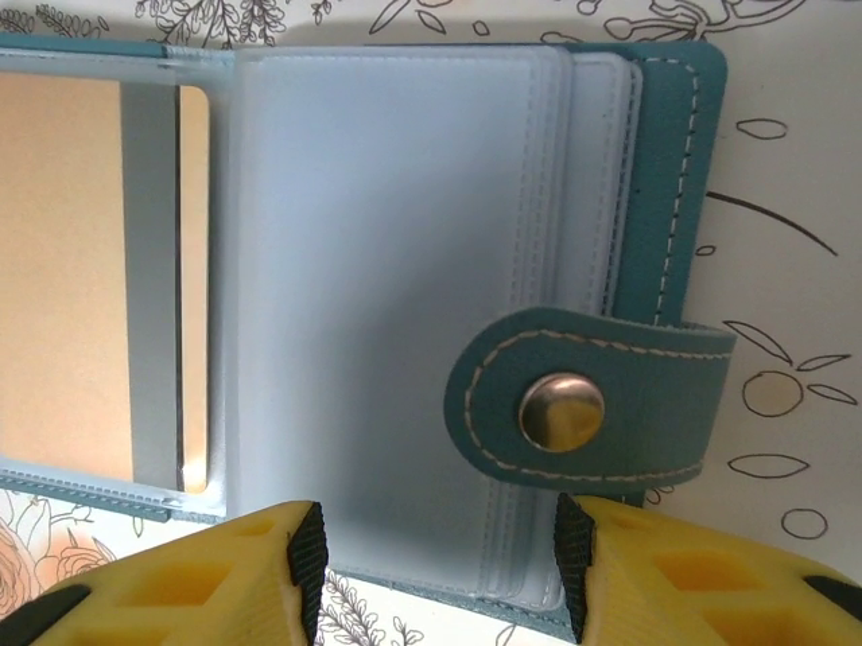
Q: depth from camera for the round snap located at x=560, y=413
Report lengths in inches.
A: 3.0in
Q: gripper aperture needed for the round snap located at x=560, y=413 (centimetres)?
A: 1.2cm
